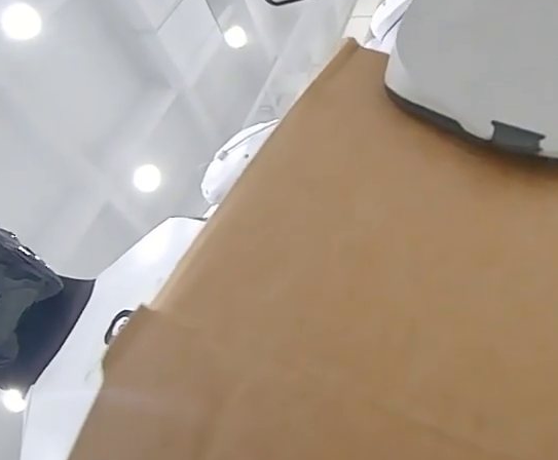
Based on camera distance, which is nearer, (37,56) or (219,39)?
(37,56)

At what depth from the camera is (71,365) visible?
47.0 centimetres

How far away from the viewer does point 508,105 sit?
0.262 ft

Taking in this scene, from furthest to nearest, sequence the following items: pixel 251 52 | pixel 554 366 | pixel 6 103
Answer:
1. pixel 251 52
2. pixel 6 103
3. pixel 554 366

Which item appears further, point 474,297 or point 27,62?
point 27,62

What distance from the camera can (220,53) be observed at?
504.7 cm

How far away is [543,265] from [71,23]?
482.3 cm

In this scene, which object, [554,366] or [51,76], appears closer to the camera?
[554,366]

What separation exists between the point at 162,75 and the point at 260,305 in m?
4.94

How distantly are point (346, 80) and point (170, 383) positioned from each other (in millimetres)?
63

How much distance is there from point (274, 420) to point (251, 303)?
0.053 feet

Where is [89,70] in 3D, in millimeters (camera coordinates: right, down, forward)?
(-1543, -1329, 4440)

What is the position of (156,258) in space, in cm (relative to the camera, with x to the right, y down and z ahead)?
(-10.9, 2.5, 50.0)

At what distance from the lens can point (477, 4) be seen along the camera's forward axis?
91 mm

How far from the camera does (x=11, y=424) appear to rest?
4473 millimetres

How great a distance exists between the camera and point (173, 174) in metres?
4.99

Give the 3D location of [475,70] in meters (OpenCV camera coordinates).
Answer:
(0.036, -0.030, 0.085)

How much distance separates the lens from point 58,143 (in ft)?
14.25

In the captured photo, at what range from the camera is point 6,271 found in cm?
57.7

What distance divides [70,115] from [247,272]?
4724 mm

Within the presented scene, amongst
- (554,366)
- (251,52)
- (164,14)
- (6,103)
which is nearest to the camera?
(554,366)

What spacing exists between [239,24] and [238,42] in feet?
0.63

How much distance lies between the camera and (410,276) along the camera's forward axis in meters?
0.07
